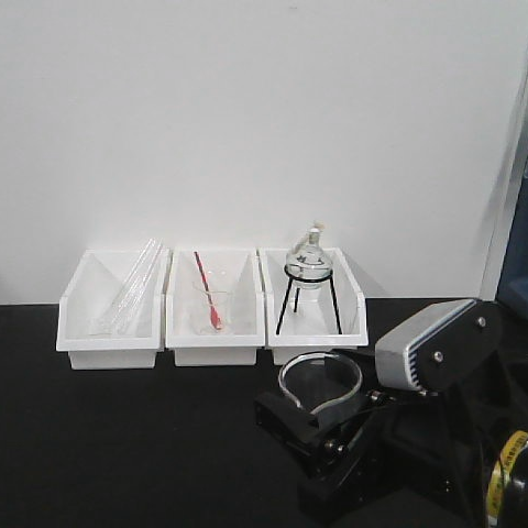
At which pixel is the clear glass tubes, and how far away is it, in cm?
(127, 320), 96.6 cm
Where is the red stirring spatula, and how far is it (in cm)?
(217, 322), 96.0 cm
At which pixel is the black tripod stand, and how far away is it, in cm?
(331, 274), 96.4 cm
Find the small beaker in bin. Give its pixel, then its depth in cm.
(223, 303), 99.3 cm
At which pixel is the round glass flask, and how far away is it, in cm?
(309, 265), 91.5 cm
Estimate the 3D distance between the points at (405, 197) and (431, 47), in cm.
25.4
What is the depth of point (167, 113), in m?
0.913
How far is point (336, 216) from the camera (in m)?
0.994
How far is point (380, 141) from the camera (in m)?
0.944
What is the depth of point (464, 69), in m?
0.902
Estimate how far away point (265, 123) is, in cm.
92.2
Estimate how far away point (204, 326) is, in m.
0.967
